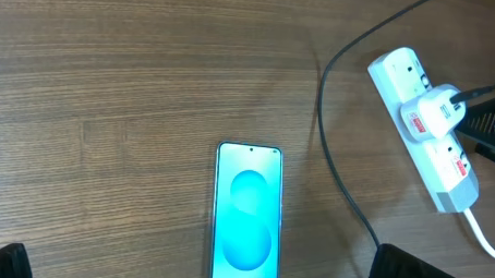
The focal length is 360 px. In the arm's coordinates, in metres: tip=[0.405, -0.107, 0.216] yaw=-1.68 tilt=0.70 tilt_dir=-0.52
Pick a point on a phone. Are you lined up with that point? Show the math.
Phone: at (245, 241)
Going straight down, the gripper lands at: (121, 217)
Error right in the image: about 0.117 m
Error up in the image: about -0.023 m
Image right, in the arm's axes = (cos(yaw), sin(yaw)) = (cos(-1.68), sin(-1.68)) = (-0.109, -0.994)
Image up, in the arm's axes = (-sin(yaw), cos(yaw)) = (0.994, -0.109)
Move = error right * image right + error up * image up = 0.117 * (-0.109, -0.994) + (-0.023) * (0.994, -0.109) = (-0.036, -0.114) m
New position = tip + move = (0.405, -0.107) + (-0.036, -0.114) = (0.369, -0.221) m
Distance to move = sqrt((-0.036)^2 + (-0.114)^2) = 0.120 m
Lined up (within 0.02 m)? 0.120 >= 0.02, so no
